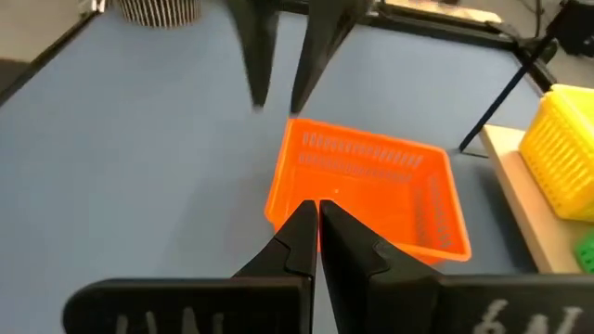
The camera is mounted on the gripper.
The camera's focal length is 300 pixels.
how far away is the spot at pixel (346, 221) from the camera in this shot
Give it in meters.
0.087 m
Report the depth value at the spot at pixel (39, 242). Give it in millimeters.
231 mm
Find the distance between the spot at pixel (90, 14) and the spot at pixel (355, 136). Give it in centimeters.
44.8 cm
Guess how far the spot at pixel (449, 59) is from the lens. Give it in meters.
0.522 m
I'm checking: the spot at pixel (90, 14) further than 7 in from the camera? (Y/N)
Y
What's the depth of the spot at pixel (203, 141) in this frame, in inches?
12.7 in
